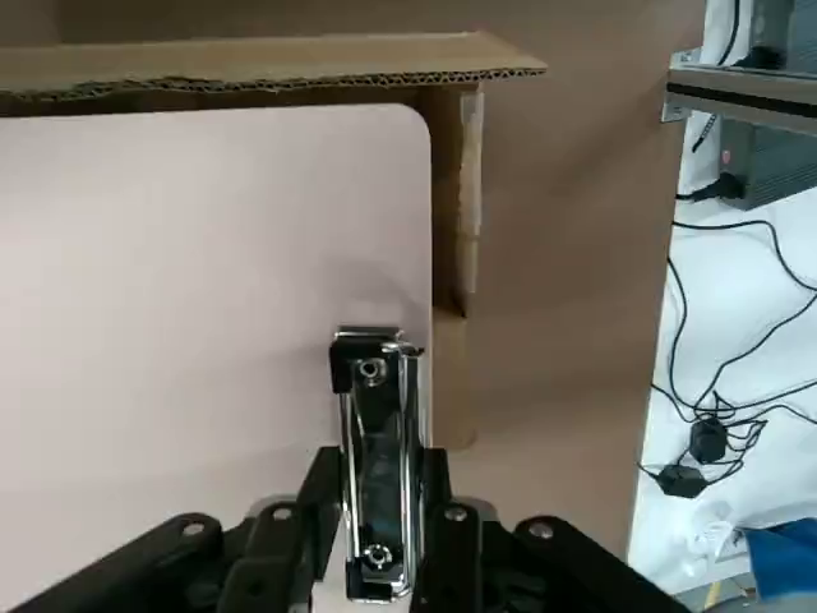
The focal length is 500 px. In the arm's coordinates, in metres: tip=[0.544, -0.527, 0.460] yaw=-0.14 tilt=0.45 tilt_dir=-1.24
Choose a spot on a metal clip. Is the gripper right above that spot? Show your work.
Metal clip: at (373, 373)
Spot straight below the gripper: (384, 474)
Offset right in the picture ≈ 0.000 m
Offset up in the picture ≈ 0.029 m
Picture right, in the arm's axes = (cos(yaw), sin(yaw)) = (cos(-0.14), sin(-0.14)) = (0.990, -0.140)
Picture up, in the arm's axes = (-sin(yaw), cos(yaw)) = (0.140, 0.990)
Move = offset right × picture right + offset up × picture up = 0.000 × (0.990, -0.140) + 0.029 × (0.140, 0.990) = (0.004, 0.029) m
Goal = tip + move = (0.544, -0.527) + (0.004, 0.029) = (0.548, -0.498) m
Distance to move = √(0.004² + 0.029²) = 0.029 m
Lined up (within 0.02 m)? 0.029 ≥ 0.02, so no
